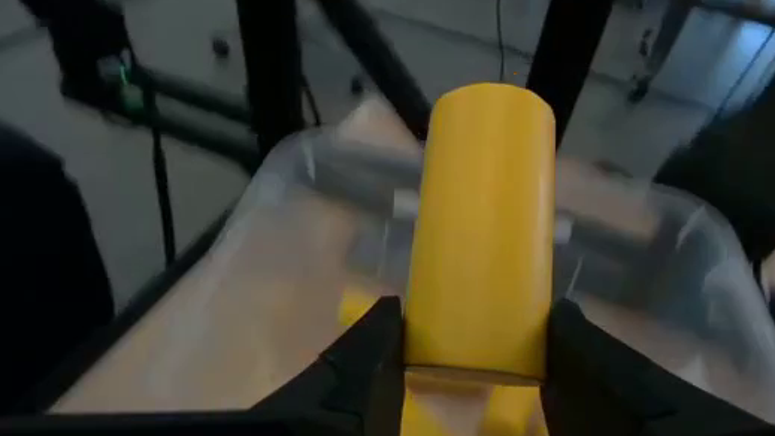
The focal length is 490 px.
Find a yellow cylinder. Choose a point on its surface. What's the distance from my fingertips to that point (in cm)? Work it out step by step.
Where the fingertips would meet: at (469, 320), depth ≈ 10.9 cm
Yellow cylinder: at (480, 275), depth ≈ 9.3 cm
Ahead = object depth − fingertip depth = 9.3 − 10.9 = -1.6 cm
Right of the fingertips ≈ 0.1 cm
Down from the fingertips ≈ -1.1 cm
Straight-line distance = √(ahead² + right² + down²) = √((-1.6)² + 0.1² + (-1.1)²) = 1.9 cm
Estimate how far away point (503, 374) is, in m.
0.09
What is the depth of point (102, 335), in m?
0.35
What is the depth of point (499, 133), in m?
0.10
